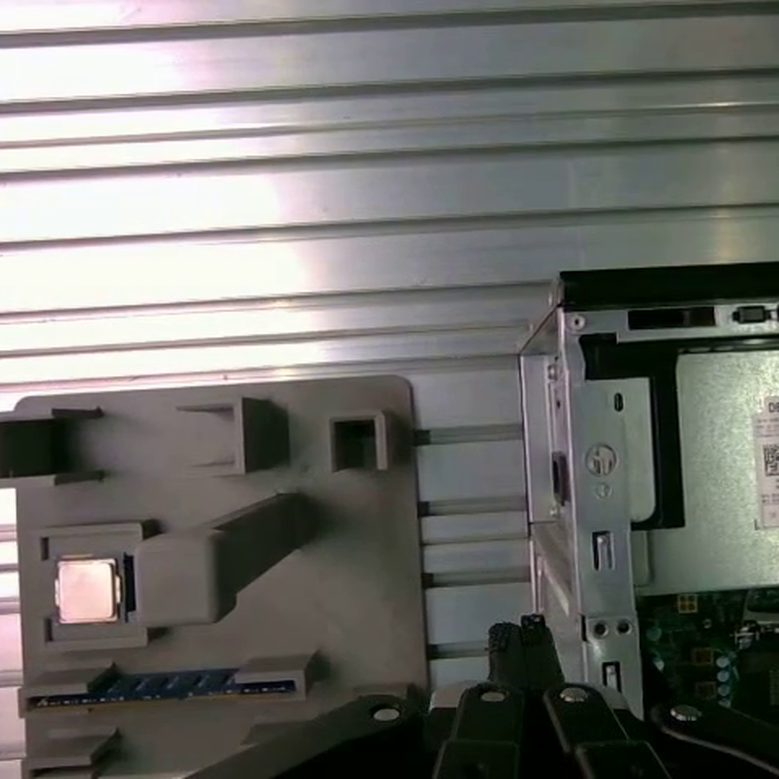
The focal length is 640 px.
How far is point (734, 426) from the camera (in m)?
0.204
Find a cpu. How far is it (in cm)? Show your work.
Position in the image: (93, 589)
Endpoints: (55, 591), (119, 591)
Apparent size = 119 − 55 = 64 px
Real size ≈ 3.3 cm
Depth = focal length × real size ÷ apparent size = 640 × 3.3 ÷ 64 = 33.0 cm
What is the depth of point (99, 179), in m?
0.362
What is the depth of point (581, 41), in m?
0.370
